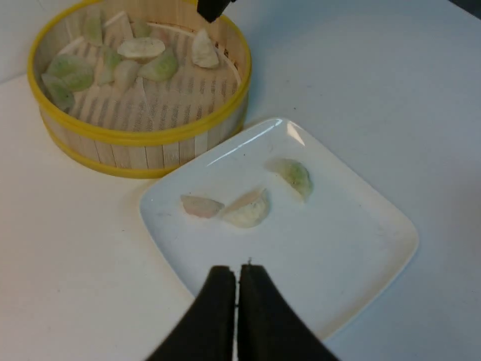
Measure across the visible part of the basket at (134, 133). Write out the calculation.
Physical size: about 24.3 cm
Edges: (31, 88), (248, 88)
Size in the image = 248 - 31 = 217 px
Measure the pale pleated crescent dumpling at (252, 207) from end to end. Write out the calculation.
Physical size: about 5.2 cm
Edges: (232, 224), (267, 196)
Size in the image = sqrt((267 - 232)^2 + (224 - 196)^2) = 45 px
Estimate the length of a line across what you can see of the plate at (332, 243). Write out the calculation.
Physical size: about 24.0 cm
Edges: (190, 162), (362, 308)
Size in the image = sqrt((362 - 190)^2 + (308 - 162)^2) = 226 px
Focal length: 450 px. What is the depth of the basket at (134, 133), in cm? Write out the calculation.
Distance = focal length * physical size / size in the image = 450 * 24.3 / 217 = 50.4 cm
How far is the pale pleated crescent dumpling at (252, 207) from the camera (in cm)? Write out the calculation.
Distance = focal length * physical size / size in the image = 450 * 5.2 / 45 = 52.0 cm
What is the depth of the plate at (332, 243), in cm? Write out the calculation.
Distance = focal length * physical size / size in the image = 450 * 24.0 / 226 = 47.8 cm
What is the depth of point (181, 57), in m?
0.609
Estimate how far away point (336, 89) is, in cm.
64.1
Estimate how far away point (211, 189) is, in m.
0.517
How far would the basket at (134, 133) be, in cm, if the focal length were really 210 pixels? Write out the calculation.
Distance = focal length * physical size / size in the image = 210 * 24.3 / 217 = 23.5 cm
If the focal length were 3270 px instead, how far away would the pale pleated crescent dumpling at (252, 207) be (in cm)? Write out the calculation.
Distance = focal length * physical size / size in the image = 3270 * 5.2 / 45 = 377.9 cm
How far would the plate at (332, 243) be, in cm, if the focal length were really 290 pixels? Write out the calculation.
Distance = focal length * physical size / size in the image = 290 * 24.0 / 226 = 30.8 cm
